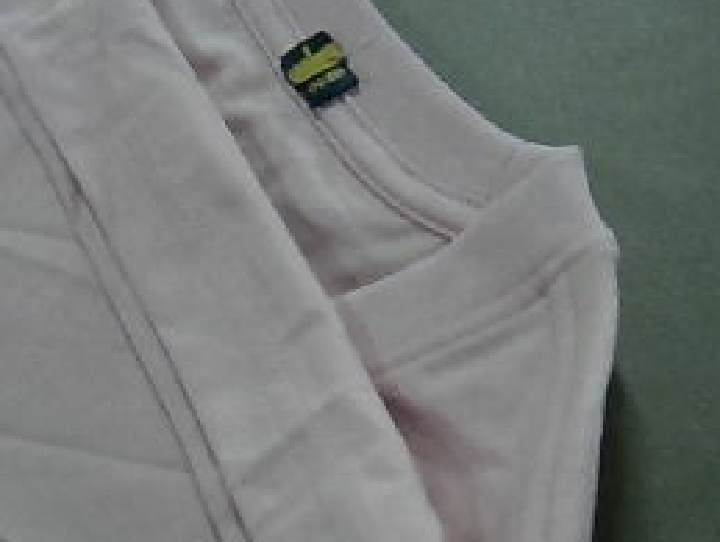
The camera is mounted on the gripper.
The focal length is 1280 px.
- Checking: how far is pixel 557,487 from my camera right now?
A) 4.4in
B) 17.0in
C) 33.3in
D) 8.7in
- D) 8.7in
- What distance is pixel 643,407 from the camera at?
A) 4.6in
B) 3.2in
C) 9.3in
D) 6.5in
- C) 9.3in
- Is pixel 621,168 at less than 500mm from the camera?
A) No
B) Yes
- B) Yes
